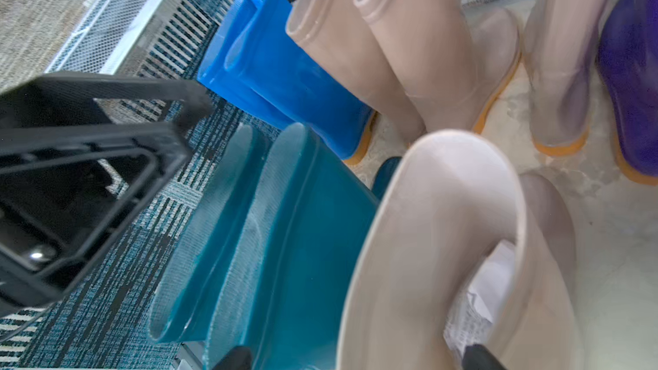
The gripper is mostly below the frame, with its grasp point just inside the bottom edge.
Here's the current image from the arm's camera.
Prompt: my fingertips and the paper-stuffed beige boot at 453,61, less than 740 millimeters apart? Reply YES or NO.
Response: YES

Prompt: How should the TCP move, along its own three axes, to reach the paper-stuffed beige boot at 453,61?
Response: right by 107 millimeters, then up by 70 millimeters, then forward by 304 millimeters

